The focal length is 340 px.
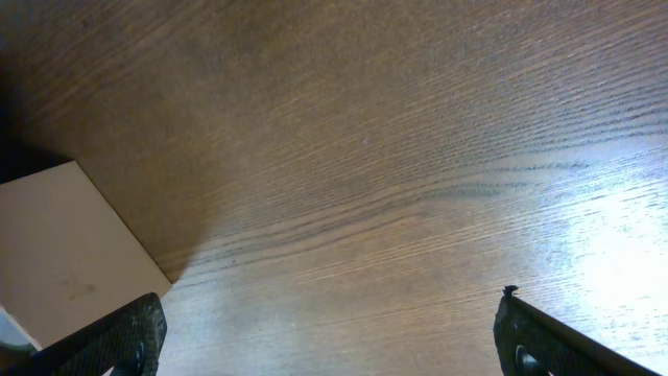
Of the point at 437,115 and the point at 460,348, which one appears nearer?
the point at 437,115

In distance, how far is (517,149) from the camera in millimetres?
202

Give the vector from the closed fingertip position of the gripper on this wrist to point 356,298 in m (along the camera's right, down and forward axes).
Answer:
(0.020, 0.054, 0.174)

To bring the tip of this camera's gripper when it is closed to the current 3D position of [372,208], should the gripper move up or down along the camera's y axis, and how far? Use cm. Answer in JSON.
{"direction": "up", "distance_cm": 2.0}

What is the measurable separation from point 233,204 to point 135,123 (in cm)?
9.3

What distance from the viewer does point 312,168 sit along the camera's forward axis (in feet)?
0.770

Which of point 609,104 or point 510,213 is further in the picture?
point 510,213

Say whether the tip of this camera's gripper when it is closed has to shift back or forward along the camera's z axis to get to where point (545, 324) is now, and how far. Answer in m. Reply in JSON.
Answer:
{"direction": "back", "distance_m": 0.020}

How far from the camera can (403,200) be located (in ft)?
0.753

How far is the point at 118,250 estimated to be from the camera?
27.6 cm

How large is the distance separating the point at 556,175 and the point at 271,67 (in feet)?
0.616

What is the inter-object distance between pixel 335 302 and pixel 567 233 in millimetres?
172

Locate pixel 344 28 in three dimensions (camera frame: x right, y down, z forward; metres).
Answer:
(0.008, -0.092, 0.197)

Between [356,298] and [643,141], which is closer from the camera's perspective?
[643,141]

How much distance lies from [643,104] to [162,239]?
0.342 m

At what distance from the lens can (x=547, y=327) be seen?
0.242 ft

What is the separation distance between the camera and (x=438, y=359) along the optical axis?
0.275 meters

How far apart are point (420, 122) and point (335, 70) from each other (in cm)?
6.1

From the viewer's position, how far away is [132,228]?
0.955 ft

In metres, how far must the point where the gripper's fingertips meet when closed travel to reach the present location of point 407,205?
0.147

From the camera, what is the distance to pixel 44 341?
211 mm

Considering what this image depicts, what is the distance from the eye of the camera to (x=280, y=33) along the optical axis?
206 mm

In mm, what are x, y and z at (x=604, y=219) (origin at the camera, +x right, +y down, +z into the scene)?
(169, 20, 207)

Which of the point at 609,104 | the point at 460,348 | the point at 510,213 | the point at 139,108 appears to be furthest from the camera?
the point at 460,348

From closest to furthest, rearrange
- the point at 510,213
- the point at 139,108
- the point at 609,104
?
the point at 609,104, the point at 510,213, the point at 139,108

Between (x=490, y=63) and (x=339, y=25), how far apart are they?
0.088 m

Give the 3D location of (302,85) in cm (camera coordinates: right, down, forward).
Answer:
(-1.8, -6.4, 21.4)
